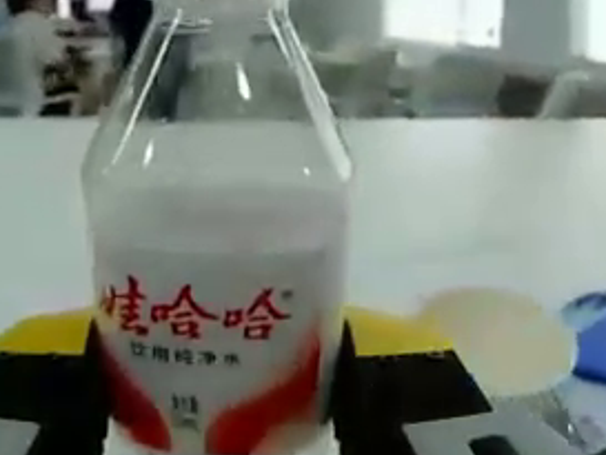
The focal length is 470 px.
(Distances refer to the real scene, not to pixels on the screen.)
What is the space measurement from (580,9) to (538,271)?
8.793 feet

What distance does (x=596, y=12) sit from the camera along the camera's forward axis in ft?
7.08

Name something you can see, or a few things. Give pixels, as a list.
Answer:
- clear water bottle (218, 236)

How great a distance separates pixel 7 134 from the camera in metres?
0.65

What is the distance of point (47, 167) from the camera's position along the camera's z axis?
0.53 metres

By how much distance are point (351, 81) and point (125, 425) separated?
268.3 cm

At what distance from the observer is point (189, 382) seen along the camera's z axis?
0.08 meters

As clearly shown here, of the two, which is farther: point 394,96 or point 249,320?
point 394,96

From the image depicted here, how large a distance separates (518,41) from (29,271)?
3.21m

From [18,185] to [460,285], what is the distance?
1.491 feet

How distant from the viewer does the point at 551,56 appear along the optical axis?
253.1 centimetres

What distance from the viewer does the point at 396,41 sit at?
403.6cm

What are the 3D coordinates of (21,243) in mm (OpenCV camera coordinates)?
(-229, 23, 341)

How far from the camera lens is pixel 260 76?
0.08 meters

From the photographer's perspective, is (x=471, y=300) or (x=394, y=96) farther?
(x=394, y=96)

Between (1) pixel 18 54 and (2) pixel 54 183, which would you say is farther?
(1) pixel 18 54

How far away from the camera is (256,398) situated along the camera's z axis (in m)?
0.09

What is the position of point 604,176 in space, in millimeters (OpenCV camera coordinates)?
(509, -48, 672)
